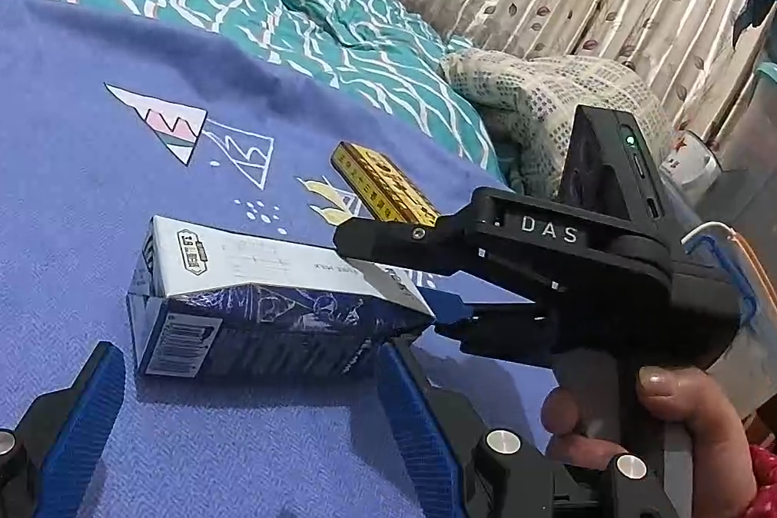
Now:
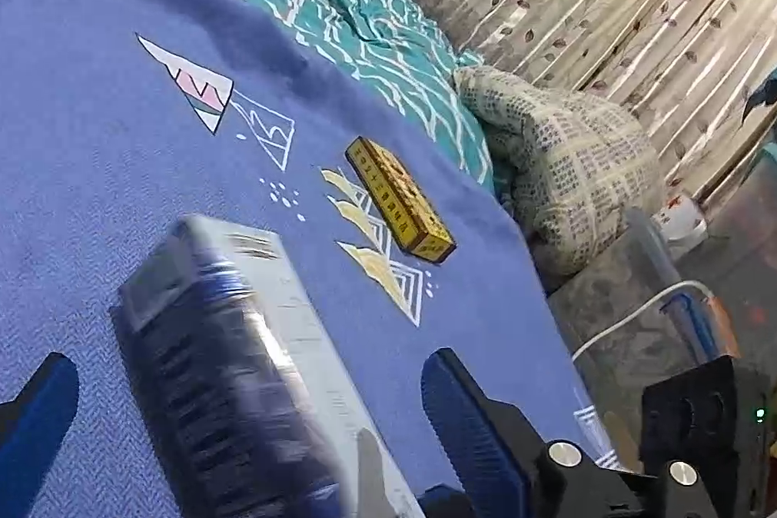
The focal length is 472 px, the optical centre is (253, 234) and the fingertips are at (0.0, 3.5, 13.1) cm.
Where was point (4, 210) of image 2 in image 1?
out of view
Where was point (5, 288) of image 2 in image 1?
out of view
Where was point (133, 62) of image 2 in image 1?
[103, 112]
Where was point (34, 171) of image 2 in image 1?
[14, 231]
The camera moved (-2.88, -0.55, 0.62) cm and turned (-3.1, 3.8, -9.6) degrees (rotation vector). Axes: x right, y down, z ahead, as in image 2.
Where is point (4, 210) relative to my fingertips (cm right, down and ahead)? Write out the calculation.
In image 1: out of view, so can't triangulate
Depth by eye ≈ 15.8 cm
Right of the camera ≈ -9.3 cm
Down from the camera ≈ -0.9 cm
From the fingertips = (right, down, depth) - fingertips = (-9.3, -0.9, 15.8) - (0.0, 3.5, 13.1) = (-9.3, -4.4, 2.7) cm
Would the fingertips close on that exact spot? no
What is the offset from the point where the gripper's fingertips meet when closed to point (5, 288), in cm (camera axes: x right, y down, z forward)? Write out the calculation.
In image 1: out of view, so can't triangulate
Depth by eye ≈ 14.0 cm
Right of the camera ≈ -8.2 cm
Down from the camera ≈ 1.8 cm
From the fingertips = (right, down, depth) - fingertips = (-8.2, 1.8, 14.0) - (0.0, 3.5, 13.1) = (-8.2, -1.7, 0.9) cm
Would the fingertips close on that exact spot? no
